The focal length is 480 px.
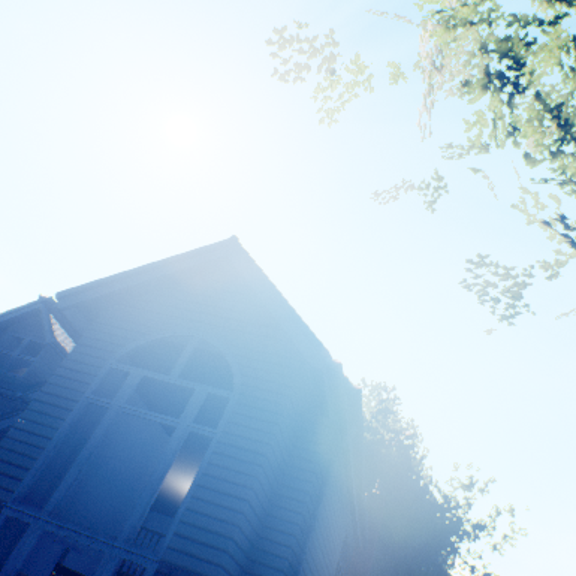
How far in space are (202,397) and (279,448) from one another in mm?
1474

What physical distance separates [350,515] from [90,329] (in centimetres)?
878

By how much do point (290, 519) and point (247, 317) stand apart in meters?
3.46

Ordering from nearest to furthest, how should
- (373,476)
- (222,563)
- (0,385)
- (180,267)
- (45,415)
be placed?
(222,563) < (45,415) < (180,267) < (0,385) < (373,476)

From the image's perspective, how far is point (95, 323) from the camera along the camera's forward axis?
9.24 m

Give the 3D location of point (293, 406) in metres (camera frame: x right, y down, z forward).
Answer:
(0.13, 1.97, 7.90)

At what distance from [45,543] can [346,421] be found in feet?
20.7

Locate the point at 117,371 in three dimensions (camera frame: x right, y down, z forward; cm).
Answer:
(-336, 170, 984)

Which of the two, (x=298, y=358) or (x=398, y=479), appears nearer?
(x=298, y=358)

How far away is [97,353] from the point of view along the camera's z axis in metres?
8.75

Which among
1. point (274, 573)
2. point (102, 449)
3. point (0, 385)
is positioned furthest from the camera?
point (0, 385)

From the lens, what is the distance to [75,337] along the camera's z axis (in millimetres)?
9675

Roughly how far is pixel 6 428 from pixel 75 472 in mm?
5687

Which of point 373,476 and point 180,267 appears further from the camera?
point 373,476

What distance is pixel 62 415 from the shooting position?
800cm

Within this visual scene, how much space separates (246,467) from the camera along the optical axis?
693 centimetres

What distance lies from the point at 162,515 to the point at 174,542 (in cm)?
1831

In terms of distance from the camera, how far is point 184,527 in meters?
6.51

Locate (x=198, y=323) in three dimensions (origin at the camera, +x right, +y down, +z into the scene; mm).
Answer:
(-1597, 677, 8878)

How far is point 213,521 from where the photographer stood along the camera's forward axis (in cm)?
650

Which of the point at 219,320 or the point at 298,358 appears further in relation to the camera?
the point at 219,320

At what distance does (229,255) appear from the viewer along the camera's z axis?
9.23 meters

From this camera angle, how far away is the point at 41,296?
8.94 meters
